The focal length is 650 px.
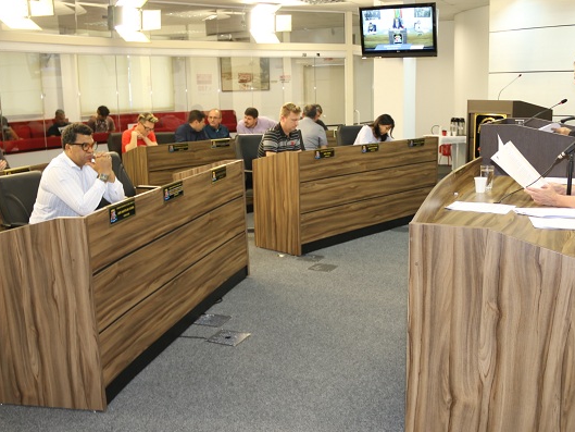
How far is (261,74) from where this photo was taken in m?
12.5

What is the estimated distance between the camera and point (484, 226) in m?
2.46

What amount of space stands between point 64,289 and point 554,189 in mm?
2529

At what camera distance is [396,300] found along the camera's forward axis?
493 centimetres

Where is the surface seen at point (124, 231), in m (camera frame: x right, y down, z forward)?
(-0.89, 0.08, 3.59)

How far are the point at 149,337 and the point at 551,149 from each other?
2.69 metres

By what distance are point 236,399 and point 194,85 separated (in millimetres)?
9039

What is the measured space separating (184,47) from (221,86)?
1068mm

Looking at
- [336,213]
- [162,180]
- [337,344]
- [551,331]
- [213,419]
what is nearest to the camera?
[551,331]

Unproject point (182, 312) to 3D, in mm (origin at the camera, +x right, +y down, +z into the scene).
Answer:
(-707, 649, 4376)

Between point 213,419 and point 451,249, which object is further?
point 213,419

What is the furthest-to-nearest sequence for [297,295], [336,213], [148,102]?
[148,102] > [336,213] > [297,295]

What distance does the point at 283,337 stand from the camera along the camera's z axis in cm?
428

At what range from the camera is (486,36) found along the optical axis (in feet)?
39.0

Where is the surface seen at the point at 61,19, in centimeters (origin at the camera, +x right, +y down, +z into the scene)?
(-334, -291, 967)

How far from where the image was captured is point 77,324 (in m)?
3.28

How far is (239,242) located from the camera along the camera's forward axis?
18.2ft

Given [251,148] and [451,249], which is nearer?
[451,249]

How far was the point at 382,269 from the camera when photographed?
580cm

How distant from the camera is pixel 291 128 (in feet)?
21.8

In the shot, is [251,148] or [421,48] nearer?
[251,148]

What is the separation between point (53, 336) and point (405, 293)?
2.74 meters

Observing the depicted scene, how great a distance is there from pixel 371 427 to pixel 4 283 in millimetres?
1953
